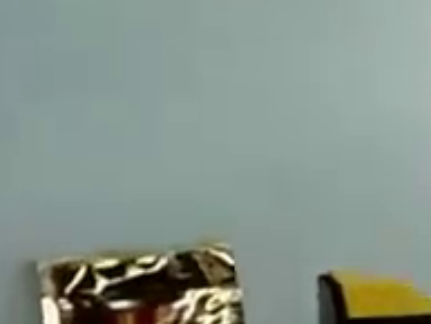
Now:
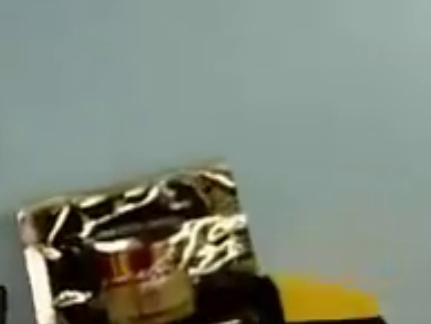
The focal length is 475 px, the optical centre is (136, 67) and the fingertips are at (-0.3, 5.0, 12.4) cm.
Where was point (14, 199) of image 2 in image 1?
[31, 251]
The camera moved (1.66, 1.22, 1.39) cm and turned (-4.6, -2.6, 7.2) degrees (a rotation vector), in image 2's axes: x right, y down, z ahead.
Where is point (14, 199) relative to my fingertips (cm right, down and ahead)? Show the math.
Match in image 1: (31, 251)
Lens distortion: significant, but it mostly cancels in the depth
Without the rotation = (31, 251) rotated by (4.6, 2.6, -7.2) degrees = (77, 217)
Parallax in x = 77 - 14 = 63 px
Pixels from centre = 77 - 136 = -59 px
Depth = (focal length × move right - pixels from centre × move ahead) / parallax = (475 × 1.66 - (-59) × 1.39) / 63 = (788.5 - (-82.01)) / 63 = 870.51 / 63 = 13.8 cm
Right of the camera ≈ -3.7 cm
Down from the camera ≈ 4.0 cm
From the fingertips = (right, down, depth) - fingertips = (-3.7, 4.0, 13.8) - (-0.3, 5.0, 12.4) = (-3.4, -1.0, 1.4) cm
Between the fingers? maybe
